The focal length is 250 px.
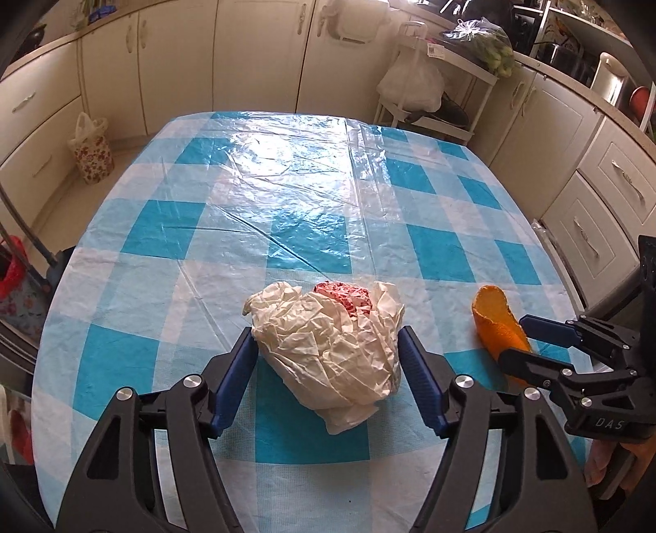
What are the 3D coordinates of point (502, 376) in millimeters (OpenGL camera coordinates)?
(124, -77, -134)

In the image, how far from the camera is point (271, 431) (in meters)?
0.099

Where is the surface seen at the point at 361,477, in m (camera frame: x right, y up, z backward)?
(0.017, -0.102, -0.090)

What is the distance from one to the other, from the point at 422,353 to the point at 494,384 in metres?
0.095

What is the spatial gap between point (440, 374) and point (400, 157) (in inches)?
10.51

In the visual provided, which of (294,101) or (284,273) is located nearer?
(284,273)

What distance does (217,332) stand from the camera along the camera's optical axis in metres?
0.123

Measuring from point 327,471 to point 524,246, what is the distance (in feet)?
0.971

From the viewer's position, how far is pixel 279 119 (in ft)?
0.942

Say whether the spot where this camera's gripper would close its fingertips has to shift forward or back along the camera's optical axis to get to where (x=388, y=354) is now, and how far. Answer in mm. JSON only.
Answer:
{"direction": "back", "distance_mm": 31}

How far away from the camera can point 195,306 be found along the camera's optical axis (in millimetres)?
129

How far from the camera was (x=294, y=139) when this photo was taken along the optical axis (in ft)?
0.847

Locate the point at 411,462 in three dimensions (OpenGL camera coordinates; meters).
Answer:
(0.044, -0.102, -0.096)

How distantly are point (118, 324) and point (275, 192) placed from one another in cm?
15.4

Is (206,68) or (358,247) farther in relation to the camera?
(206,68)

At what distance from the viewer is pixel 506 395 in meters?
0.066

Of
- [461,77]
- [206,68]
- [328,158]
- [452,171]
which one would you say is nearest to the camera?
[328,158]

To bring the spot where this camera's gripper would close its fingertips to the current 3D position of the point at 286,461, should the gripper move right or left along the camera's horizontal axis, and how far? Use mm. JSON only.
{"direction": "left", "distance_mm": 18}

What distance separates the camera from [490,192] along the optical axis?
281mm

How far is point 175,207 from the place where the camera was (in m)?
0.168

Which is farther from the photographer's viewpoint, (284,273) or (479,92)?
(479,92)

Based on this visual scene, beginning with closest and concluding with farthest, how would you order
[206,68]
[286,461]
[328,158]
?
[286,461] < [328,158] < [206,68]

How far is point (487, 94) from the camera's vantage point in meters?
0.641

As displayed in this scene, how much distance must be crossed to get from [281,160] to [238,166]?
0.138 ft

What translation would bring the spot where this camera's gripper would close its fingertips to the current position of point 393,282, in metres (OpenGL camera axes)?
(0.045, 0.024, -0.035)

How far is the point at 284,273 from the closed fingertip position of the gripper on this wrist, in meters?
0.046

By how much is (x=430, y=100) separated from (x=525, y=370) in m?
0.849
